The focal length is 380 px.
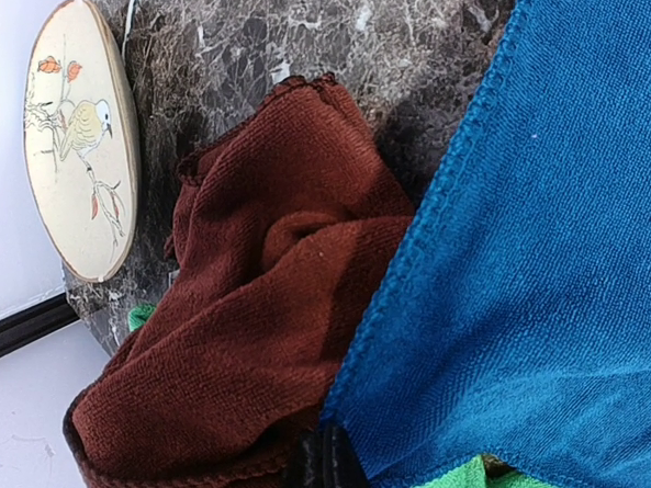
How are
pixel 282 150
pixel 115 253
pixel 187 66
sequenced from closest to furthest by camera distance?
pixel 282 150 < pixel 187 66 < pixel 115 253

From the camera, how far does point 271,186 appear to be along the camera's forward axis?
0.130 metres

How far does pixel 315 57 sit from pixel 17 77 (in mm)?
288

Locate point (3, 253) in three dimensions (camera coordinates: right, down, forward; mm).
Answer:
(-341, 11, 298)

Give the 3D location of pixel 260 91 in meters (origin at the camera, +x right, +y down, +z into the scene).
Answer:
(-0.026, -0.063, 0.145)

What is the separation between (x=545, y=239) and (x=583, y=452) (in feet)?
0.313

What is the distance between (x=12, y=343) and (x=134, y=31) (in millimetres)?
385

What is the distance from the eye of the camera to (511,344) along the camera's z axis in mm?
92

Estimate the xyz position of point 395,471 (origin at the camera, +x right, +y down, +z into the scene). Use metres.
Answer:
(0.024, 0.075, 0.107)

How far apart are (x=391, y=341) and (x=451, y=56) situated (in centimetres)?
8.9

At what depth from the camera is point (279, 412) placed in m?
0.097

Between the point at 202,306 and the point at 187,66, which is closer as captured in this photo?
the point at 202,306

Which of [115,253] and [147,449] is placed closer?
[147,449]

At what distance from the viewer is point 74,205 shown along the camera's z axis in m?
0.248

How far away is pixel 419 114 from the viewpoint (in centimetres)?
11.6

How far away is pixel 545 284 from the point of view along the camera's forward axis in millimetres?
92

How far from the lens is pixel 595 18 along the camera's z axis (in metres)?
0.074

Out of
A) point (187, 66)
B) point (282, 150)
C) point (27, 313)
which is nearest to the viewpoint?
point (282, 150)

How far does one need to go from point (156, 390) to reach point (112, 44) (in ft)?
0.544

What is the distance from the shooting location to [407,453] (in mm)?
101

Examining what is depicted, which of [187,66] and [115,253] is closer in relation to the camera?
[187,66]

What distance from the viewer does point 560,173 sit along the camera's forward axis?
89 millimetres

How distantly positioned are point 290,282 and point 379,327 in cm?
2.9
